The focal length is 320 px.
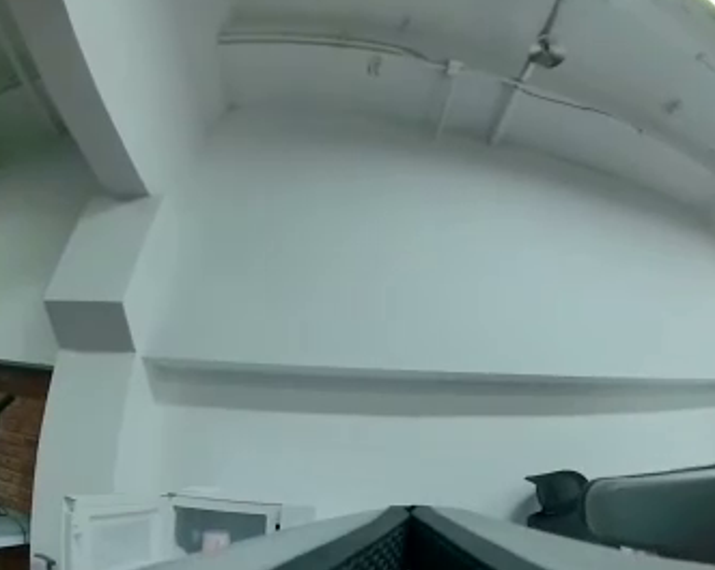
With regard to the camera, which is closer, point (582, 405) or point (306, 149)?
point (582, 405)

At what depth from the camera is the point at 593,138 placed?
75.53 inches

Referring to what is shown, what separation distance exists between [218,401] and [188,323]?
1.086 feet

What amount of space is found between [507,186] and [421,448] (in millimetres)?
1580

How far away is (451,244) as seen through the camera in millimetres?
1531

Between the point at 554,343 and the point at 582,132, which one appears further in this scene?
the point at 582,132

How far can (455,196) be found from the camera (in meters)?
1.722

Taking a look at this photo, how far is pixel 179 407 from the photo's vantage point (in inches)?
47.99

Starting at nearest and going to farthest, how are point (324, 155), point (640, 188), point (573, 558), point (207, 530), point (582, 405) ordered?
point (573, 558) < point (207, 530) < point (582, 405) < point (324, 155) < point (640, 188)

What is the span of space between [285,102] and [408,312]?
1.653 m

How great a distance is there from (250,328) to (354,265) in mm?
501

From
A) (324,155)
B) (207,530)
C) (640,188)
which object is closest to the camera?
(207,530)

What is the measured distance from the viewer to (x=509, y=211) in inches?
67.02

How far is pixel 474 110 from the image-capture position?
1.951 m

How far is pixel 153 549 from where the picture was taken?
64.0cm

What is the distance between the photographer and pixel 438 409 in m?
1.246

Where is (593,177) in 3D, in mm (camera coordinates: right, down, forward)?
(1707, -887, 2034)

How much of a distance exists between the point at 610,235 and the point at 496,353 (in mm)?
1312

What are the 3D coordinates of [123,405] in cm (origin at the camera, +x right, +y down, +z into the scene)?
(-87.0, 39.7, 103.2)

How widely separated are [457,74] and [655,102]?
160.5cm

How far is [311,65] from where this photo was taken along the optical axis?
6.039 feet

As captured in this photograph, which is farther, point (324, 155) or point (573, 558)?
point (324, 155)

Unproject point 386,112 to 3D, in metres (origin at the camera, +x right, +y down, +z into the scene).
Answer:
(0.161, -1.135, 2.066)
